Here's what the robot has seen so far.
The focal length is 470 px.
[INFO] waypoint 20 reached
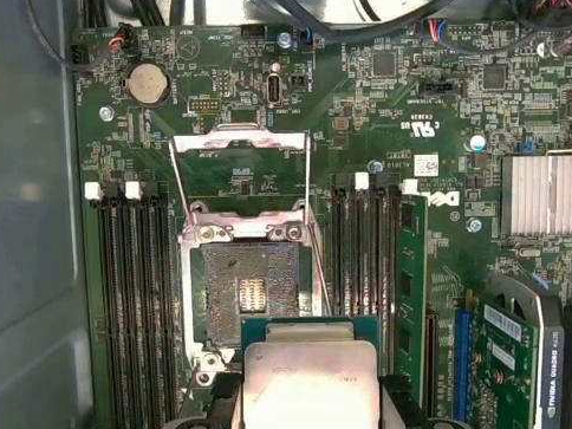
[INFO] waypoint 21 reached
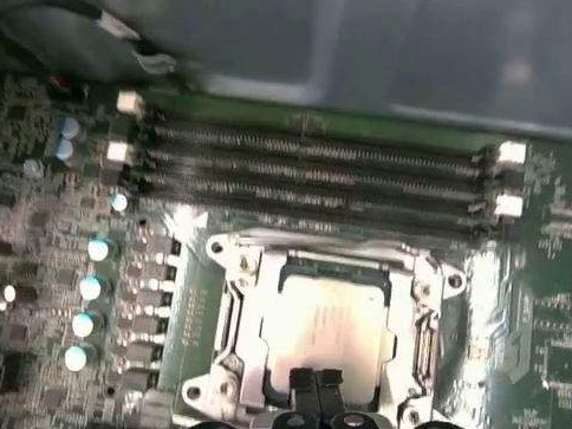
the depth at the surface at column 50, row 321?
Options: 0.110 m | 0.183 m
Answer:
0.183 m
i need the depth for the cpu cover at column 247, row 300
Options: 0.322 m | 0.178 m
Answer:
0.178 m
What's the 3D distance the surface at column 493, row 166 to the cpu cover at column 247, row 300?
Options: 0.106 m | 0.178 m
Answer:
0.106 m
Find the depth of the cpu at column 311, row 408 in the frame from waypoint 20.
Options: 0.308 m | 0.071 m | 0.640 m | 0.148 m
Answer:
0.148 m
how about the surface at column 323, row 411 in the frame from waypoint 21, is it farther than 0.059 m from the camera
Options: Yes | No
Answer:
Yes
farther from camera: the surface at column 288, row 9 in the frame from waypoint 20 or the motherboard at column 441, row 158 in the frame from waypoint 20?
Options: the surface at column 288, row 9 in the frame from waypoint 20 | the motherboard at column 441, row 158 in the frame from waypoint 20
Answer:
the motherboard at column 441, row 158 in the frame from waypoint 20
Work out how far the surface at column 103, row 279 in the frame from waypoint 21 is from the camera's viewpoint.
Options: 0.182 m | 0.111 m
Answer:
0.182 m
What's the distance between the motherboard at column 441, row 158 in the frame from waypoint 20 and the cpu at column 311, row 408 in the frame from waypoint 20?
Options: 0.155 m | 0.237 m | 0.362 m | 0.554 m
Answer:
0.155 m
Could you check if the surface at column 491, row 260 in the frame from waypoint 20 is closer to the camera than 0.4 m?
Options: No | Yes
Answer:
Yes
